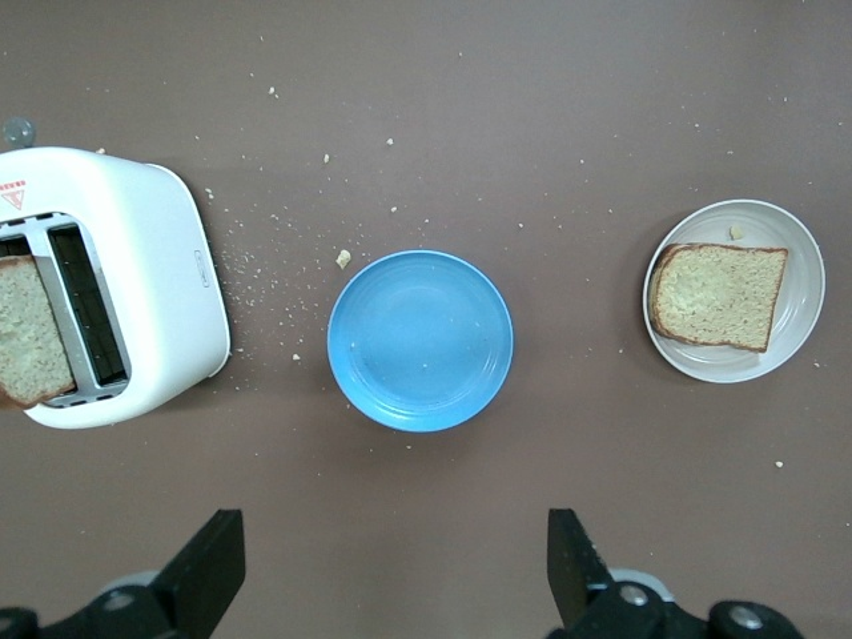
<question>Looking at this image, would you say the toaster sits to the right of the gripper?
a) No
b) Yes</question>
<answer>a) No</answer>
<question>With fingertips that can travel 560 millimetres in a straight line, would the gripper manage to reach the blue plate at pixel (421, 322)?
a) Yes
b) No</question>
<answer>a) Yes</answer>
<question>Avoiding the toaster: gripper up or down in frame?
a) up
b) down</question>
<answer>b) down</answer>
